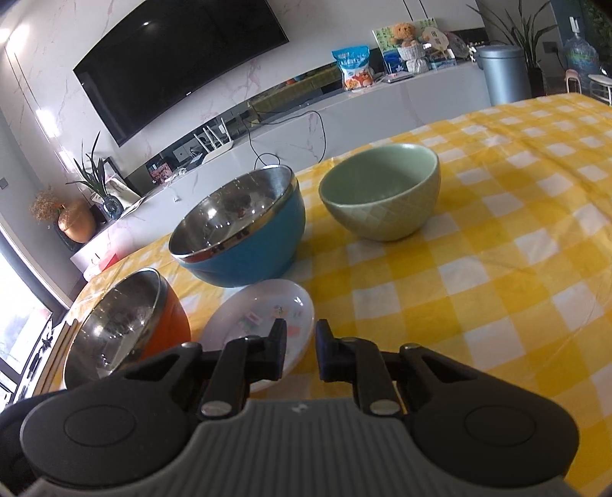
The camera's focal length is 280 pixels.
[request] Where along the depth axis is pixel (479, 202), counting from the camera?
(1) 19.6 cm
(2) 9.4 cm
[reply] (1) 19.6 cm
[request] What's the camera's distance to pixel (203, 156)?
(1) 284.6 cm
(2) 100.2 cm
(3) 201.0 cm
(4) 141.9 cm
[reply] (4) 141.9 cm
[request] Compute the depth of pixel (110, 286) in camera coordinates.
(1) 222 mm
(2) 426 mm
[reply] (2) 426 mm
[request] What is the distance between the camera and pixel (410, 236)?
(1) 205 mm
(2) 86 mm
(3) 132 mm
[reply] (1) 205 mm
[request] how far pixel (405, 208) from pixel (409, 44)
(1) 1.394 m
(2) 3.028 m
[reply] (1) 1.394 m
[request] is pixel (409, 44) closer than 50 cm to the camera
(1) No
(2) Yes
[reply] (1) No
